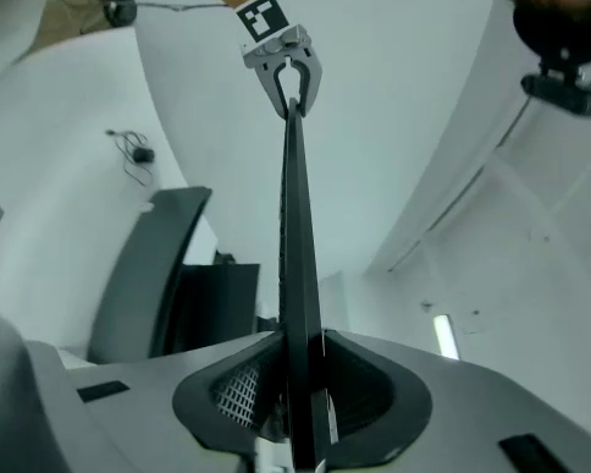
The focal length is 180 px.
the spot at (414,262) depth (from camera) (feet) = 9
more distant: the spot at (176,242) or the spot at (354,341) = spot at (176,242)
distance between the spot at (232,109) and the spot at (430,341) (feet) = 12
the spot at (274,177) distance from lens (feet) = 5
